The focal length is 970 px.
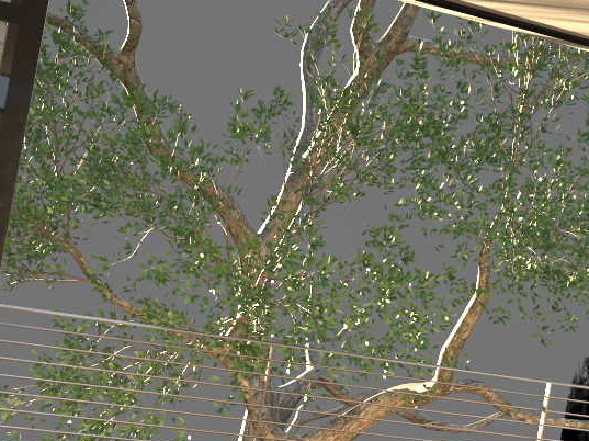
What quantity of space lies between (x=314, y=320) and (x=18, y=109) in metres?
3.84

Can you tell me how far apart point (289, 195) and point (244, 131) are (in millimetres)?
4972

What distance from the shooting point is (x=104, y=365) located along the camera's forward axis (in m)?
8.25

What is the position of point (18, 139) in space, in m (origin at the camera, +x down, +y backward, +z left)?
(-0.31, -3.87, 1.04)

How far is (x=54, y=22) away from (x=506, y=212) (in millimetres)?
6315

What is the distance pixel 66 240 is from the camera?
1065 cm

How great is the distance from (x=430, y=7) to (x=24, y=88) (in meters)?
2.04

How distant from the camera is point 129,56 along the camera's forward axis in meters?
11.9

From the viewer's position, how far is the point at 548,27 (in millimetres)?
4251

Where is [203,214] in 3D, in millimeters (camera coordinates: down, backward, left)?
(-48, -8162, 738)

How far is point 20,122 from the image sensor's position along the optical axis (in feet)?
12.7

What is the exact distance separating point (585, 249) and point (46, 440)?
4795 mm

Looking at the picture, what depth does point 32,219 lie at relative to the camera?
9.19 m

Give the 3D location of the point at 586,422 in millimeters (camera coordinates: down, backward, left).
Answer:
(2728, -12653, -3916)

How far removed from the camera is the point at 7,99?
3.86m

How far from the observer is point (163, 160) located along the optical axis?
838cm

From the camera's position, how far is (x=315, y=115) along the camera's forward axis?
14.2 m
